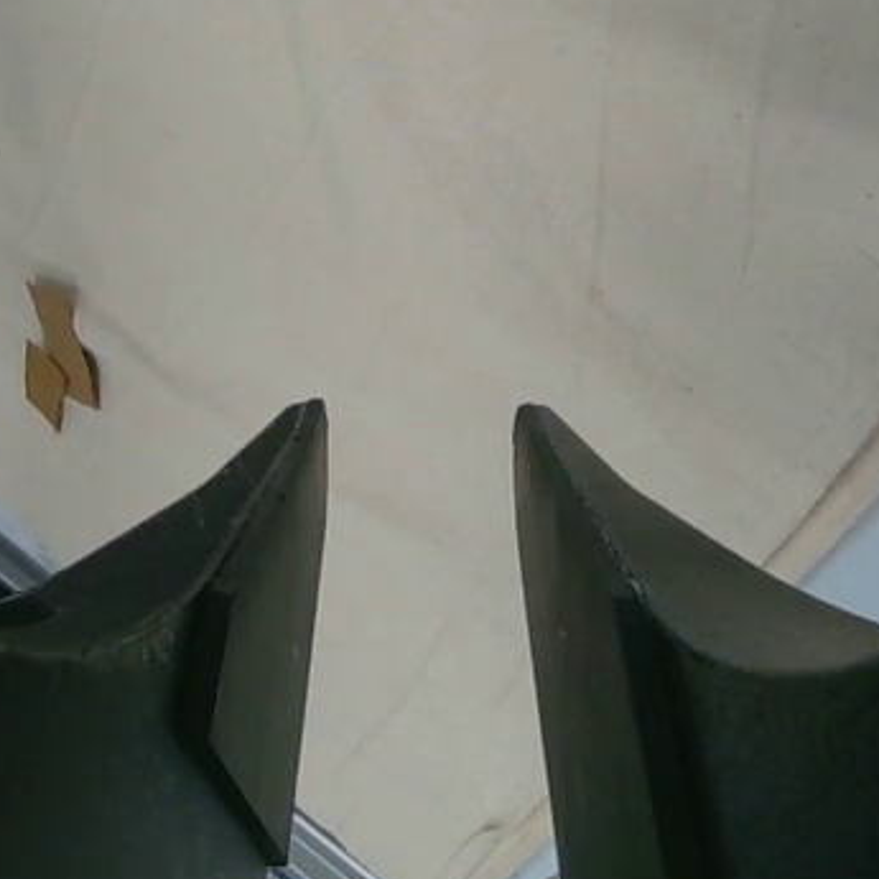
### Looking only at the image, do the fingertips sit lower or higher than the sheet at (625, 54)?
lower

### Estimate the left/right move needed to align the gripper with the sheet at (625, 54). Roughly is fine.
0.04 m to the right

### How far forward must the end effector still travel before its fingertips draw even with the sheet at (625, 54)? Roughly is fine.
around 0.09 m

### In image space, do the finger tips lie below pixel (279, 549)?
no

